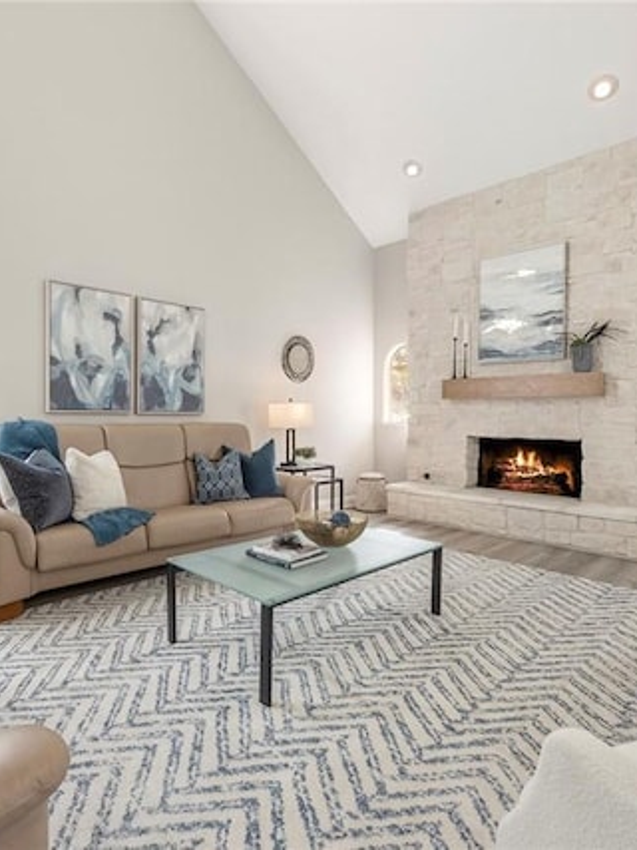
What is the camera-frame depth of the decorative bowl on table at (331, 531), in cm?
261.9
